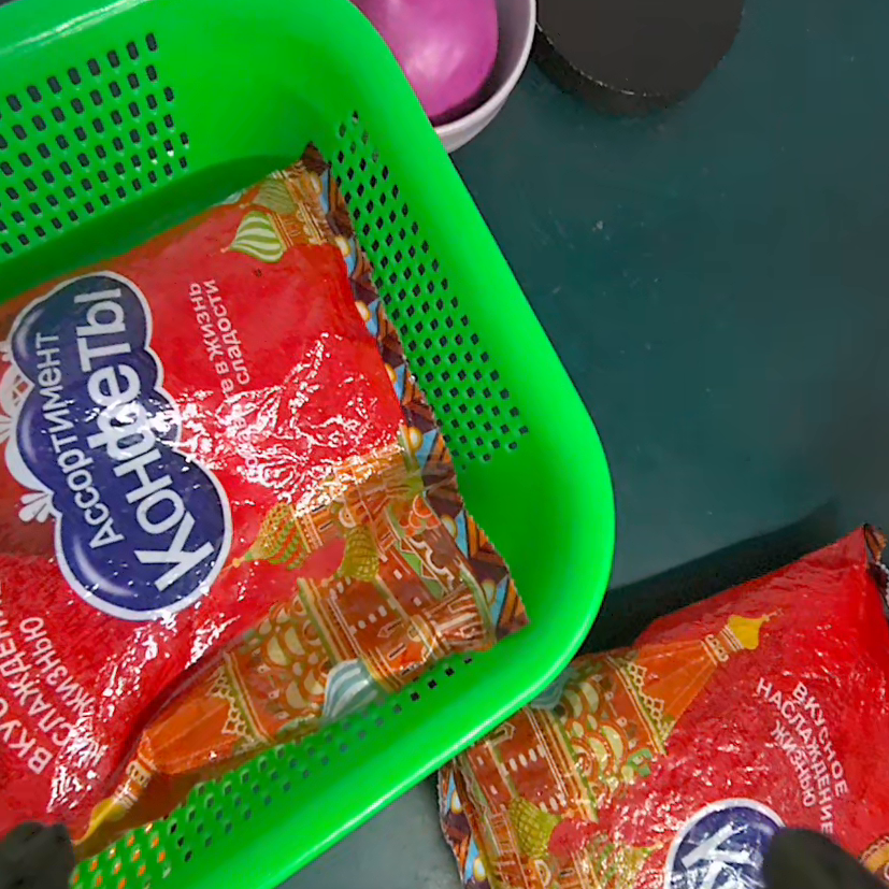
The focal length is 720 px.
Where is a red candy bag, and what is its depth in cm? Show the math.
Location: (116, 489)
Edges: (40, 288), (218, 767)
Size in the image = √((218 − 40)² + (767 − 288)²) = 511 px
Actual size ≈ 17.3 cm
Depth = focal length × actual size ÷ size in the image = 720 × 17.3 ÷ 511 = 24.4 cm
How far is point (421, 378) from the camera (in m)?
0.28
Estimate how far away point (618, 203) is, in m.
0.36
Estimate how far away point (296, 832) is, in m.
0.22
